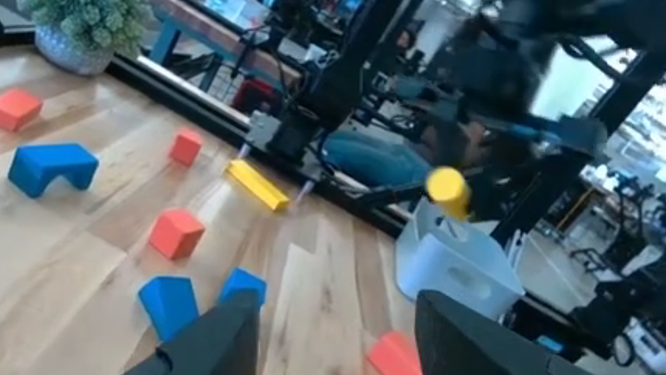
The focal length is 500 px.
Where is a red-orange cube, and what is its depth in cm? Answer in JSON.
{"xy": [178, 230], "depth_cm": 41.6}
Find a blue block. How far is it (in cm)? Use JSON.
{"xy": [44, 161], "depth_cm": 38.5}
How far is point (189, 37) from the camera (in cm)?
169.2
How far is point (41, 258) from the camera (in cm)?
34.5
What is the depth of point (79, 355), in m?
0.296
